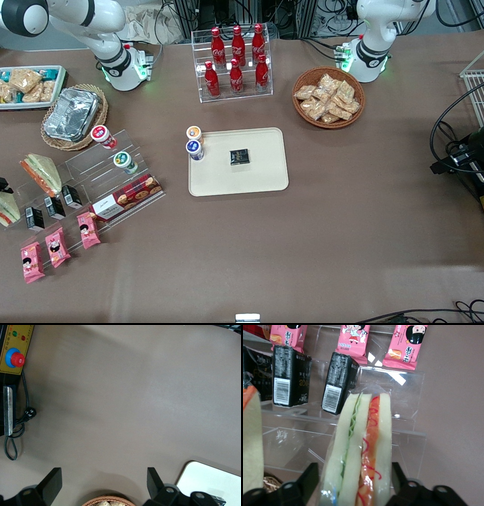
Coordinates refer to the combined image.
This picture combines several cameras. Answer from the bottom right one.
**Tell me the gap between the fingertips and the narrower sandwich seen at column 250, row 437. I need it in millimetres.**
125

